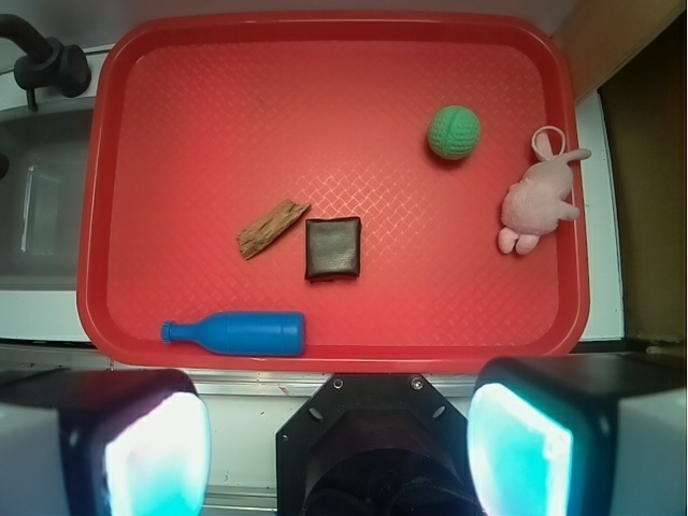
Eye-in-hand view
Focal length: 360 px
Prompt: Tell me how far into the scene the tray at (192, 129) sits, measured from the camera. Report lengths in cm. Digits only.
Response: 30.9

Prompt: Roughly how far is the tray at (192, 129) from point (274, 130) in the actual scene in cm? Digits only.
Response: 7.3

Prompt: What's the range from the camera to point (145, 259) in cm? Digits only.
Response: 29.9

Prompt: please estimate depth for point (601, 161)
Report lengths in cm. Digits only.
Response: 29.6

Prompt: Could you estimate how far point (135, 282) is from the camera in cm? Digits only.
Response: 29.8

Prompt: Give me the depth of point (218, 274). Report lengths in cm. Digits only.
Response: 29.6

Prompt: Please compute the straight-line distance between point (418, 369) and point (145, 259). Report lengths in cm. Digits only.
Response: 24.2

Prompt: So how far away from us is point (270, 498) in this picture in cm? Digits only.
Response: 27.8

